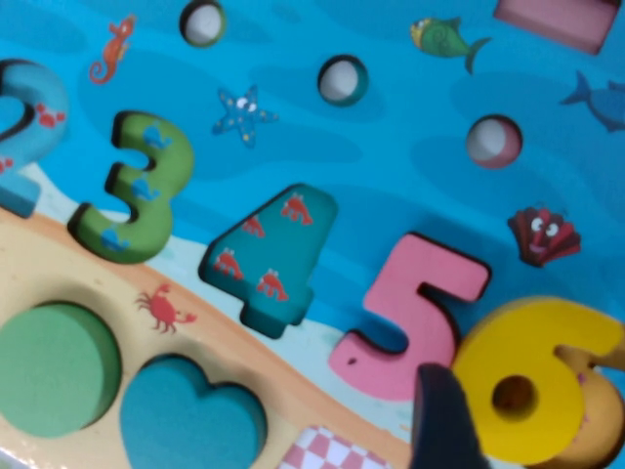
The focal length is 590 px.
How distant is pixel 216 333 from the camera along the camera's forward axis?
0.151m

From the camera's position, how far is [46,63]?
0.159 metres

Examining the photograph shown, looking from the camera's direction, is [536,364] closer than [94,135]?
Yes

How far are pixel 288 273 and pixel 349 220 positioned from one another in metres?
0.021

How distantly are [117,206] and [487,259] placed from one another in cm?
9.4

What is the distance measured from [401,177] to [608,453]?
0.262 feet

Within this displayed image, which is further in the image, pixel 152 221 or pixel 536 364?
pixel 152 221

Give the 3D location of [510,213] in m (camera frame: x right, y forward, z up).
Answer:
(0.048, 0.137, 0.007)

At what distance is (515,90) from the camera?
0.137 meters

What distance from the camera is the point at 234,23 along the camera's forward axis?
0.148 metres

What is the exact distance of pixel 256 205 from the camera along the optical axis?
149 millimetres

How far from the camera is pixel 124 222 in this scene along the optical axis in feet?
0.515

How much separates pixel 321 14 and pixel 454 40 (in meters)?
0.032

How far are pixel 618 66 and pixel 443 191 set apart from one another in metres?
0.047

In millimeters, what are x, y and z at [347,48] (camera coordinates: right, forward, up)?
(10, 143, 47)

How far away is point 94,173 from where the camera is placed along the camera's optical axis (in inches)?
6.17

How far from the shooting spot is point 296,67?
14.5 centimetres

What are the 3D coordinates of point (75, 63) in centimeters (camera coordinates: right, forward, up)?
(-6.0, 15.7, 4.7)

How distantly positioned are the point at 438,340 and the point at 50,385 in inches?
3.86

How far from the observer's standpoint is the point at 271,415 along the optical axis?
0.149 meters
